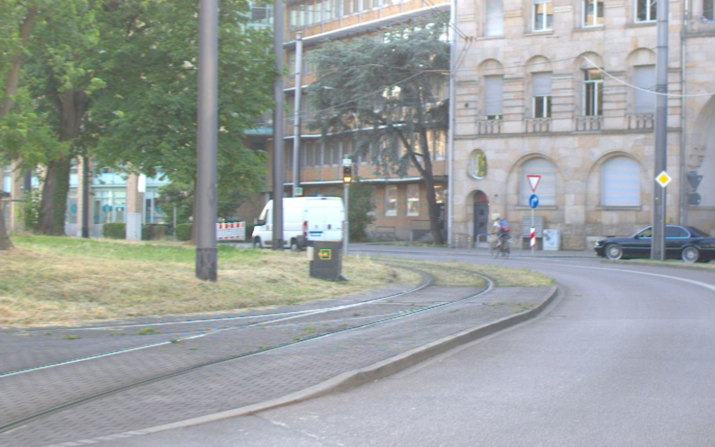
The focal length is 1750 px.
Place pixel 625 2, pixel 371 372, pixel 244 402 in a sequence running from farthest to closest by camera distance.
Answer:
pixel 625 2
pixel 371 372
pixel 244 402

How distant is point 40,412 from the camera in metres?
13.8

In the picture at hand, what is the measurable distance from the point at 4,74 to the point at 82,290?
997 cm

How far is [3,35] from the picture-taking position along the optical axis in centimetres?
3559

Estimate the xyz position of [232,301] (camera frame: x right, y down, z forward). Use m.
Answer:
(-2.04, 1.27, 28.56)

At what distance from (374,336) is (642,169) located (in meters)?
58.0

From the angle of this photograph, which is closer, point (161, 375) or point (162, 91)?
point (161, 375)

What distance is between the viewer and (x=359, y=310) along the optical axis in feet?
97.1

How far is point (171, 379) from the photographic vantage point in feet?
55.0

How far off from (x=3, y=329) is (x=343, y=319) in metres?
6.22

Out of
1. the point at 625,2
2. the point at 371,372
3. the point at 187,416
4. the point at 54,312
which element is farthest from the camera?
the point at 625,2

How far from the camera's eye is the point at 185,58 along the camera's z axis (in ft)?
194

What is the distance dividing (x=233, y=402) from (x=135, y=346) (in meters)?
6.60

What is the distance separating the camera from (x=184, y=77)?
57913mm

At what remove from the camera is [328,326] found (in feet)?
82.4

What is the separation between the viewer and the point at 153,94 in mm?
57439

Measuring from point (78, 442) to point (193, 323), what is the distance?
13.5m

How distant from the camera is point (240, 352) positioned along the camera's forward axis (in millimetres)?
20264

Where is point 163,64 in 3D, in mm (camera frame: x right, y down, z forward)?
(-6552, -5344, 58994)

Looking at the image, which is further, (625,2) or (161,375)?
(625,2)

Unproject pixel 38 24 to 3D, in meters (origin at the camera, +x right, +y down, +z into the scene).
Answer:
(-6.79, -4.21, 37.12)

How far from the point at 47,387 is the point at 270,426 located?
3562 mm

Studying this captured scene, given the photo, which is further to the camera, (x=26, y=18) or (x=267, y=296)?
(x=26, y=18)
